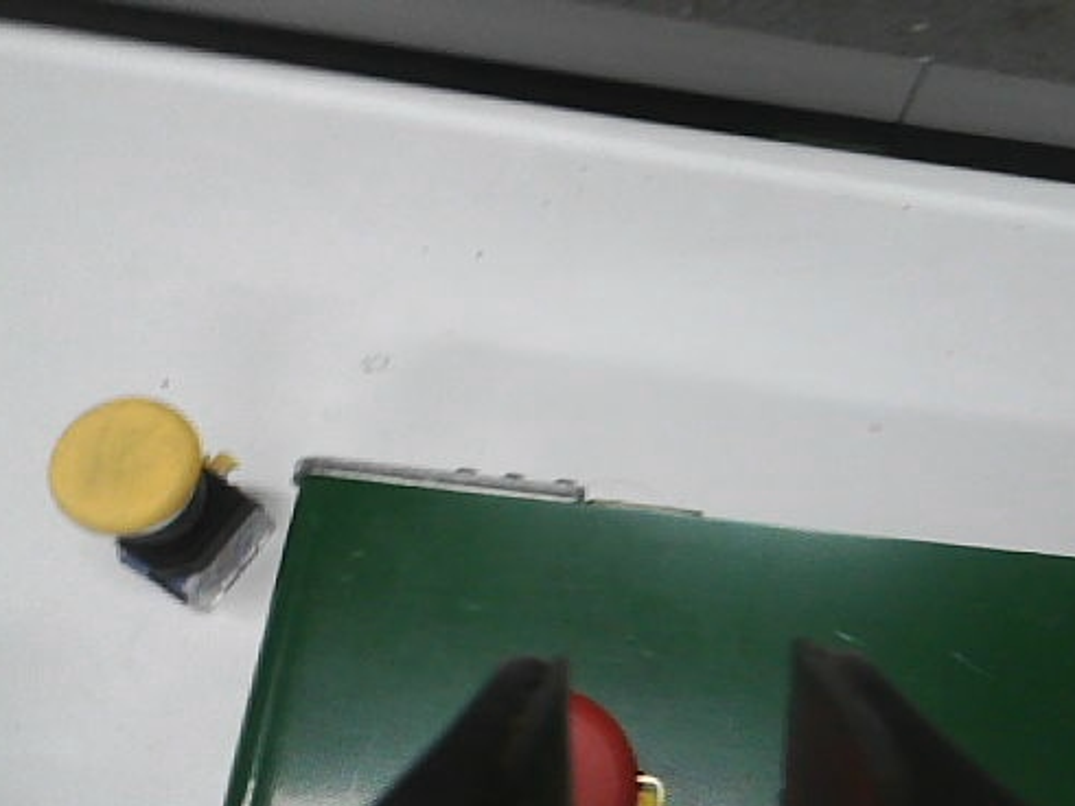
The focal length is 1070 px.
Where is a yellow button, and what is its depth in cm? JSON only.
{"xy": [128, 465], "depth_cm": 28.2}
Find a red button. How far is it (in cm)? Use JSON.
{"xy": [603, 756], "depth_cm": 25.1}
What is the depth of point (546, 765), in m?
0.106
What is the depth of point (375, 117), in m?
0.412
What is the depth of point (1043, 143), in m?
0.425
